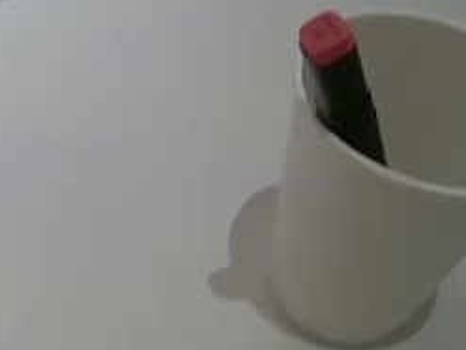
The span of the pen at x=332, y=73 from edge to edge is 1.6 cm.
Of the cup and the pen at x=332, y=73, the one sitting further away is the cup.
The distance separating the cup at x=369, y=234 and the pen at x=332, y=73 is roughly 6.1 cm.
